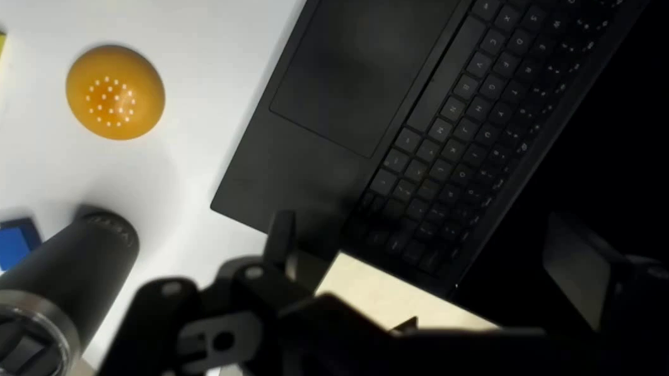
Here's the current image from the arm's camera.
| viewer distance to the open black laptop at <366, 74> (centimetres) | 34.6 |
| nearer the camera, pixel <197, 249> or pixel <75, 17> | pixel <75, 17> |
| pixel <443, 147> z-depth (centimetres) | 36.7 |
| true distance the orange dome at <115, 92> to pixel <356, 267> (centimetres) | 21.7 |
